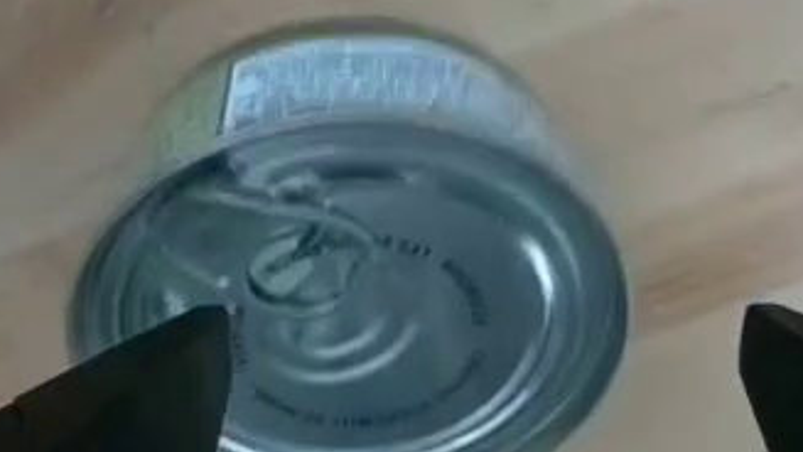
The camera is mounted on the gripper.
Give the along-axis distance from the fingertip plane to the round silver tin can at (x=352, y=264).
around 0.5 in
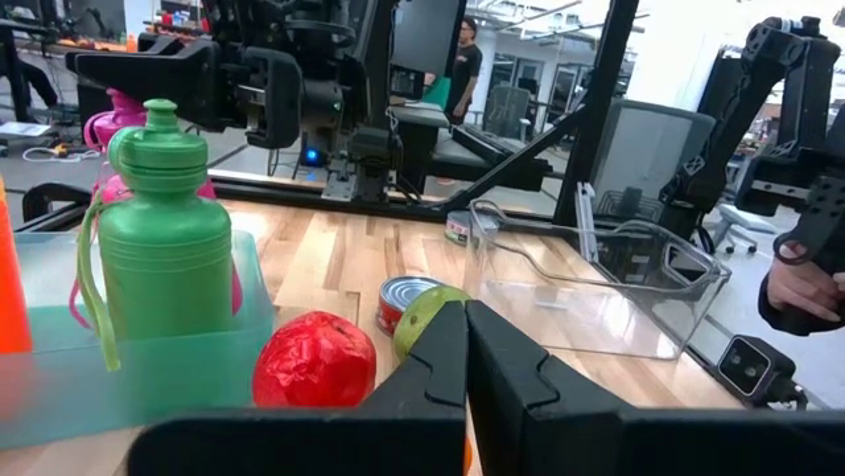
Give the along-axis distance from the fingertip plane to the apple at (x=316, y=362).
around 4.7 in
